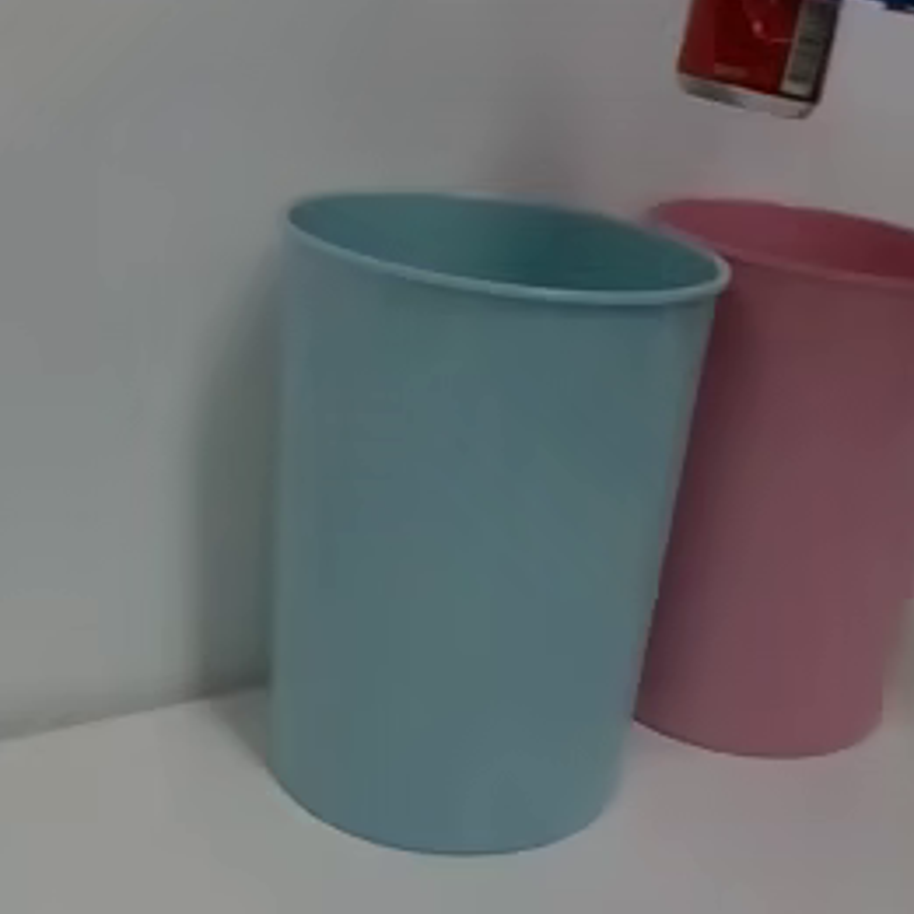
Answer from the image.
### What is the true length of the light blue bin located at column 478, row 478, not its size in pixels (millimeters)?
267

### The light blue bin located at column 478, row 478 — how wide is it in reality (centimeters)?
13.6

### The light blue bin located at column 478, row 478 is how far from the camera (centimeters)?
44.7

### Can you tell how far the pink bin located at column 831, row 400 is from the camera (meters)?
0.534

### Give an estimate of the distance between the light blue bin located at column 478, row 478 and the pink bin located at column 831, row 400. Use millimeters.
161

